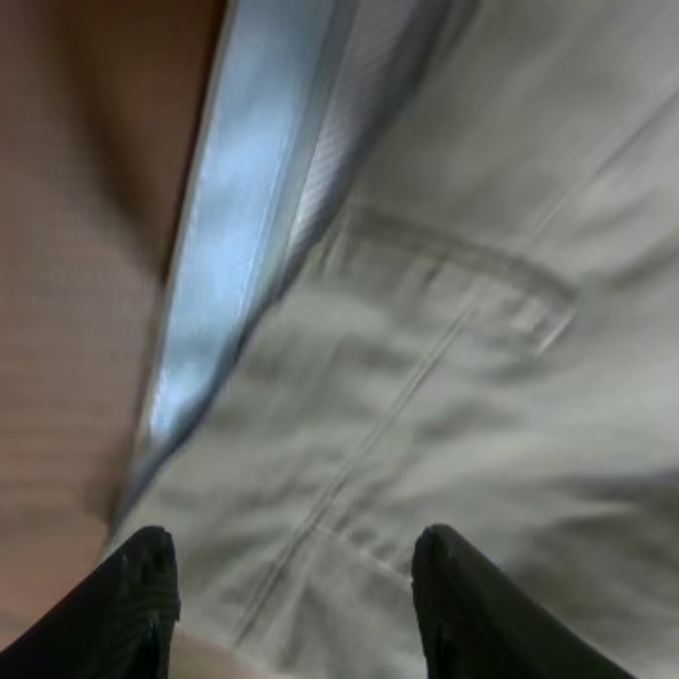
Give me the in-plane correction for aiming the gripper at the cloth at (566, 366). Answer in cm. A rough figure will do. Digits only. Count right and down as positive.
(6, -1)
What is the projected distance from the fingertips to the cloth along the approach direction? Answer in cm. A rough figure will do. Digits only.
5
